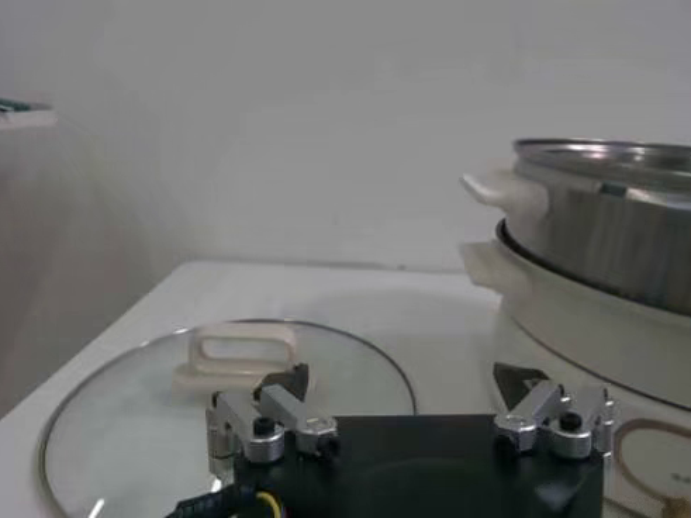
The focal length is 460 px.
Question: Estimate depth: the steamer seen at (670, 239). Report lengths in centimeters.
Answer: Maybe 22.3 cm.

Question: Need depth of the point at (10, 396) from the camera. Report lengths in centimeters.
Answer: Roughly 83.5 cm.

Question: how far is it the cover seen at (135, 428) to the point at (590, 422)
Report lengths in centimeters.
Answer: 32.6 cm or so.

